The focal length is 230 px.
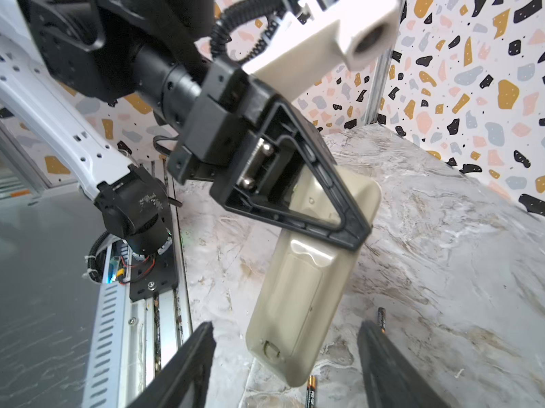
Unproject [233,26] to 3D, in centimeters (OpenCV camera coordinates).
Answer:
(-2.2, -9.5, 13.2)

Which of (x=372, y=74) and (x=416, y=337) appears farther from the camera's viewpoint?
(x=372, y=74)

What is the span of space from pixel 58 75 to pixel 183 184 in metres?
0.146

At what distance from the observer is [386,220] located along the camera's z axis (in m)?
0.478

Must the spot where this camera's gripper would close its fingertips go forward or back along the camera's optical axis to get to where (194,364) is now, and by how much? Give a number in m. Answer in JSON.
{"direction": "back", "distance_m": 0.018}

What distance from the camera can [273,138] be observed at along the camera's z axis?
4.76 inches

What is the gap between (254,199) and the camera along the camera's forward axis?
0.131 meters

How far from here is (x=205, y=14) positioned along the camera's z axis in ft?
0.494

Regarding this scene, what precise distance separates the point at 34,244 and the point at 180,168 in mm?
546

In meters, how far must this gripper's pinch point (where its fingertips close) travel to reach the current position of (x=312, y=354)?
0.060

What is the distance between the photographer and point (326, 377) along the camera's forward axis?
0.956ft

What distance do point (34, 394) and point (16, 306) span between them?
0.154 meters

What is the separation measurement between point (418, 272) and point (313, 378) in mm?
246

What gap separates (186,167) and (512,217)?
665mm

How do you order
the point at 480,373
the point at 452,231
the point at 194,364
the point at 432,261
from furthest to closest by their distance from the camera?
the point at 452,231 → the point at 432,261 → the point at 480,373 → the point at 194,364

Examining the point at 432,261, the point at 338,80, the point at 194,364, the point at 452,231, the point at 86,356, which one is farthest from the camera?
the point at 338,80

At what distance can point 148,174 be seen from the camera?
364 mm

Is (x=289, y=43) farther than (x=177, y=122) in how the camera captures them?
No

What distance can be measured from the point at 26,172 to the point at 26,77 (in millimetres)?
373

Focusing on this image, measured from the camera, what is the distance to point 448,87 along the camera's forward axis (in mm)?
592

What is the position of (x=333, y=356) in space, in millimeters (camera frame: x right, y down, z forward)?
(83, 193, 307)

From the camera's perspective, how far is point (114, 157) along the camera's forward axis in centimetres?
34.7

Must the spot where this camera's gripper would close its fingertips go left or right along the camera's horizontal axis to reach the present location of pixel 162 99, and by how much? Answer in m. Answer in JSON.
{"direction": "left", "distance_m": 0.080}

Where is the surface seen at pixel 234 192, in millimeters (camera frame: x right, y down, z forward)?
(-21, -6, 133)

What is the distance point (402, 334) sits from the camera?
0.321 m

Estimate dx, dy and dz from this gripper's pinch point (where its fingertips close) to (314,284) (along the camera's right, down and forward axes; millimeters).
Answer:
(19, -6, 36)

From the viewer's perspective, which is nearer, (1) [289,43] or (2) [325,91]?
(1) [289,43]
